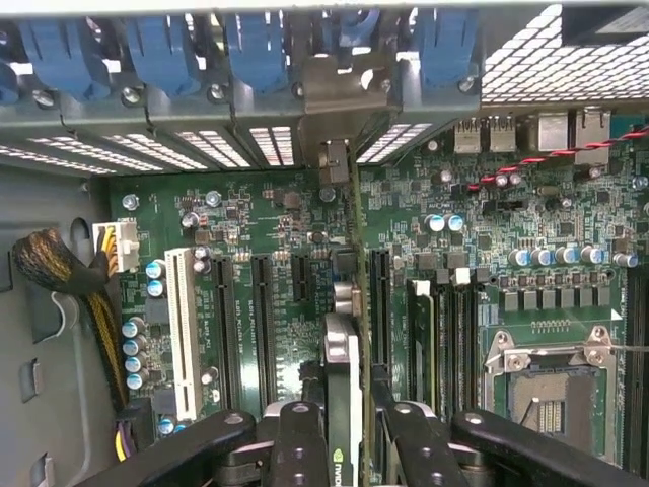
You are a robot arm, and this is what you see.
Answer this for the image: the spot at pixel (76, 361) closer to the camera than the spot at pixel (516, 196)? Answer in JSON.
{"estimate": true}

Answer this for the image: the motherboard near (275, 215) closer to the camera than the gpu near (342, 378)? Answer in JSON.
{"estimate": false}

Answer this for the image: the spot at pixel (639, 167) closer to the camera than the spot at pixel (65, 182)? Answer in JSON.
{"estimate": false}

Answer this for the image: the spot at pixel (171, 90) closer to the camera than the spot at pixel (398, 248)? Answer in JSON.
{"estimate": true}

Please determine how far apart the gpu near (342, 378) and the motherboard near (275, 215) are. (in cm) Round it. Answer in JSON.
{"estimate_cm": 10}

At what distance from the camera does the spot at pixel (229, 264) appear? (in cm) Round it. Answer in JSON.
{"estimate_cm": 20}

